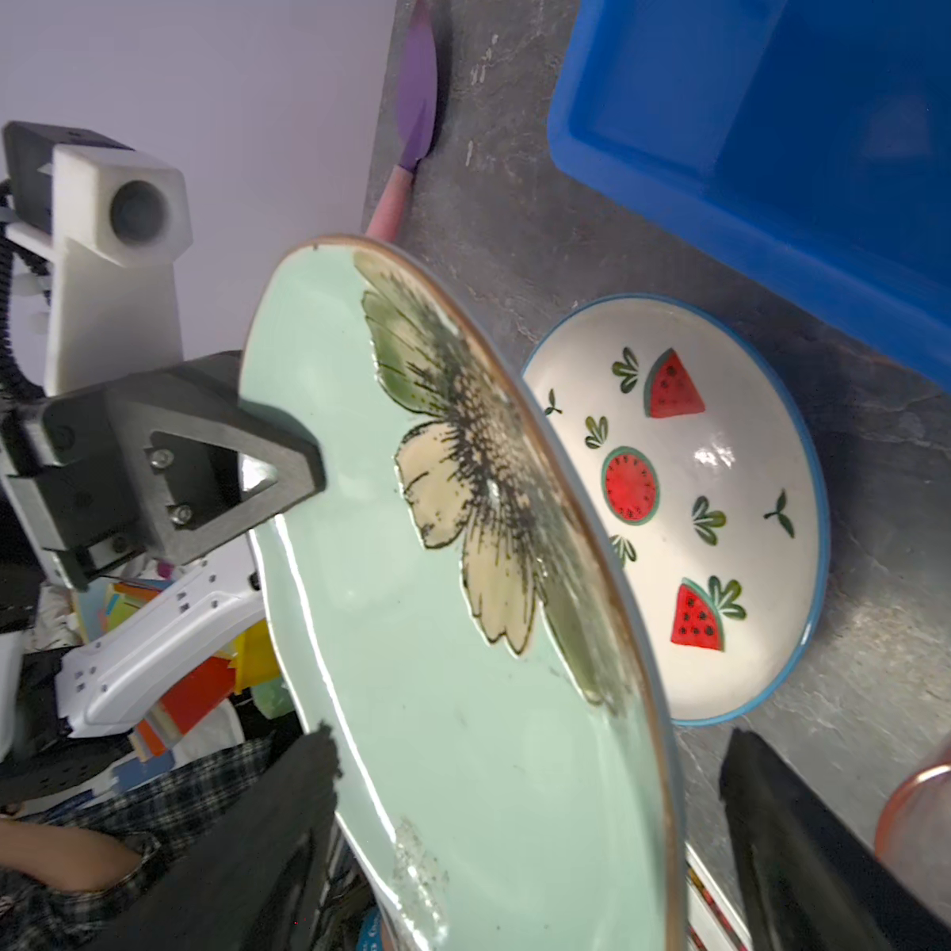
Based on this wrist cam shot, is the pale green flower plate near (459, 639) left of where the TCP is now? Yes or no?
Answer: Yes.
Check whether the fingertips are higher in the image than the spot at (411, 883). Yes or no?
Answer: Yes.
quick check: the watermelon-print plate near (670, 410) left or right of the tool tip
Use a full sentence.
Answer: For alignment with the watermelon-print plate near (670, 410), the direction of travel is right.
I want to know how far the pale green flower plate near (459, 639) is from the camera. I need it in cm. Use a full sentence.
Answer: From the lens, the pale green flower plate near (459, 639) is about 15.3 cm away.
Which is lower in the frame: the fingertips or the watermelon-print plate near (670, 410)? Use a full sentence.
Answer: The fingertips are lower in the frame.
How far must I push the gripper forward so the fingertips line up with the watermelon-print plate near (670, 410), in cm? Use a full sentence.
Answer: Depth-wise, along the approach, the watermelon-print plate near (670, 410) lies in front of the fingers by 18.3 cm.
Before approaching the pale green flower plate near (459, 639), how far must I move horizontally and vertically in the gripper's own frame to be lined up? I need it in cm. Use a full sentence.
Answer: Aligning the claw with the pale green flower plate near (459, 639) in the gripper's frame takes 1.8 cm left and 2.5 cm down.
